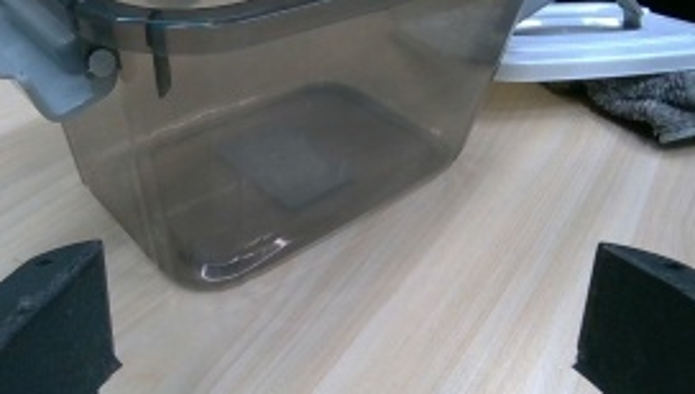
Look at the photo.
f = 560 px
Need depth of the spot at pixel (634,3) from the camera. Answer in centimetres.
About 44 centimetres.
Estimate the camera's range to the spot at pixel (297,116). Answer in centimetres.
About 21 centimetres.
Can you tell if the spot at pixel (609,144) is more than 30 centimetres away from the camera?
Yes.
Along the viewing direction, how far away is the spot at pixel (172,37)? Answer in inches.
About 6 inches.
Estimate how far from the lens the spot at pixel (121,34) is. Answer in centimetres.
About 14 centimetres.
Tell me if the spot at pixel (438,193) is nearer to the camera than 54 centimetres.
Yes.
